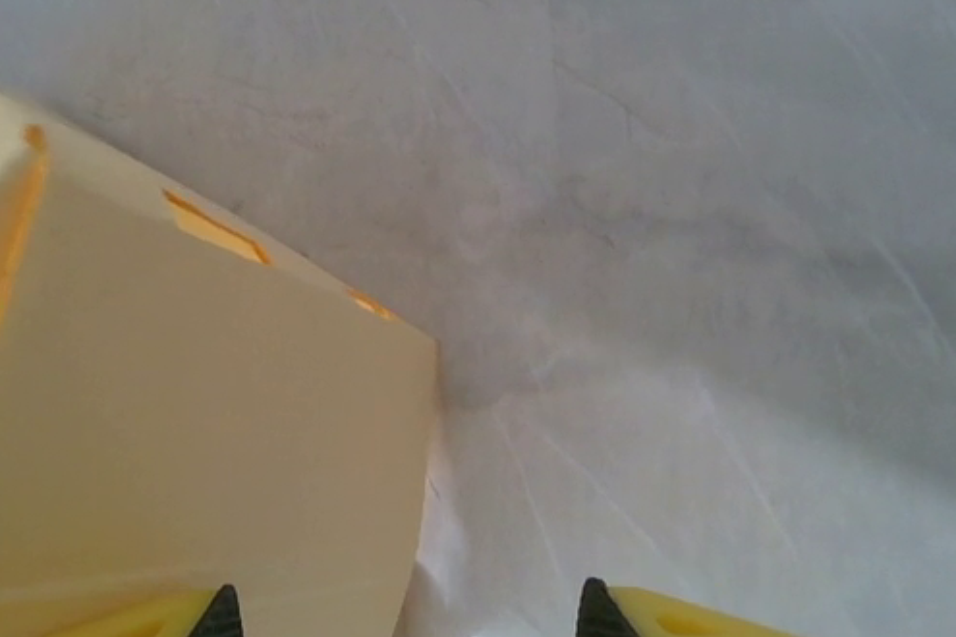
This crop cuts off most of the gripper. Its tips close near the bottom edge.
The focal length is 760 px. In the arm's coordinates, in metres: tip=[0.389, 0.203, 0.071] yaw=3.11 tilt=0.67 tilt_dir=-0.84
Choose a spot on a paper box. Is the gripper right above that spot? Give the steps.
Paper box: pixel (82, 398)
Going straight down, the gripper lands at: (557, 526)
Gap right in the picture: about -0.021 m
Gap up in the picture: about 0.029 m
Picture right, in the arm's axes = (cos(yaw), sin(yaw)) = (cos(3.11), sin(3.11)) = (-1.000, 0.032)
Picture up, in the arm's axes = (-sin(yaw), cos(yaw)) = (-0.032, -1.000)
Move = gap right * picture right + gap up * picture up = -0.021 * (-1.000, 0.032) + 0.029 * (-0.032, -1.000) = (0.020, -0.030) m
Target = tip + move = (0.389, 0.203) + (0.020, -0.030) = (0.409, 0.173) m
Length of the move = sqrt(0.020^2 + (-0.030)^2) = 0.036 m
Lined up (within 0.02 m)? 0.036 >= 0.02, so no
